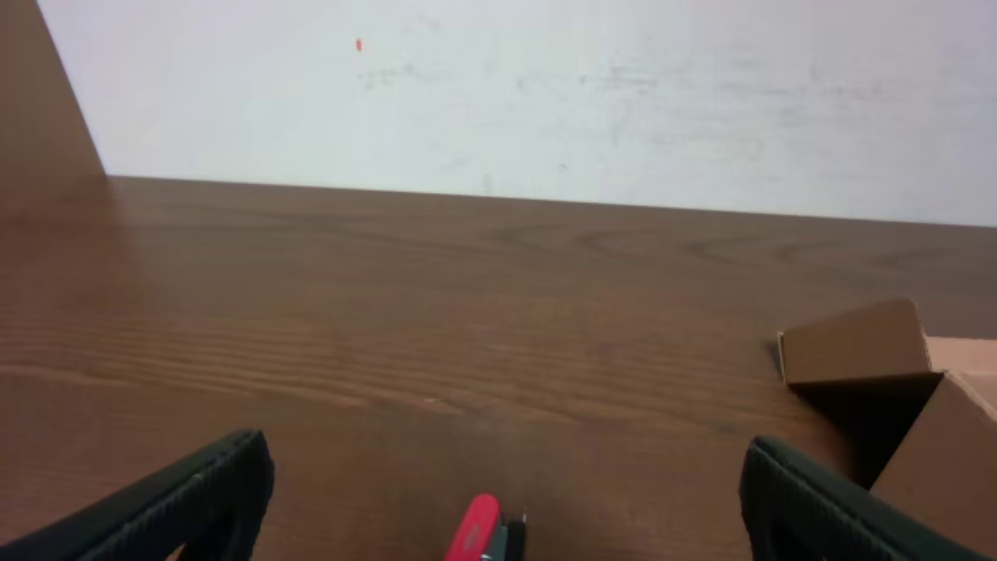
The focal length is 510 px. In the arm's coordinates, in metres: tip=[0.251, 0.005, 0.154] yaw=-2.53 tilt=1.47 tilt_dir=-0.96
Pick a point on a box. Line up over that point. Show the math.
Box: at (863, 351)
Where the gripper would land: below the picture
Offset right in the picture ≈ 0.206 m
Offset up in the picture ≈ 0.156 m
Picture right, in the arm's axes = (cos(yaw), sin(yaw)) = (cos(-2.53), sin(-2.53)) = (-0.819, -0.574)
Picture up, in the arm's axes = (-sin(yaw), cos(yaw)) = (0.574, -0.819)
Move = offset right × picture right + offset up × picture up = 0.206 × (-0.819, -0.574) + 0.156 × (0.574, -0.819) = (-0.079, -0.246) m
Target = tip + move = (0.251, 0.005) + (-0.079, -0.246) = (0.172, -0.241) m
Distance to move = √((-0.079)² + (-0.246)²) = 0.258 m
Already lined up (within 0.02 m)? 0.258 ≥ 0.02, so no
